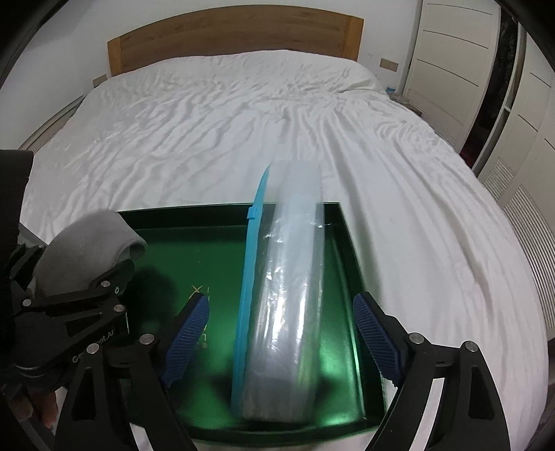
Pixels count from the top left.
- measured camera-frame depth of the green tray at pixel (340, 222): 24.3 centimetres.
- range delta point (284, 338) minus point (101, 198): -12.4 centimetres.
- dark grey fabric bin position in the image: Dark grey fabric bin not found.
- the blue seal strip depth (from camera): 19.2 centimetres.
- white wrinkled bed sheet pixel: (243, 120)
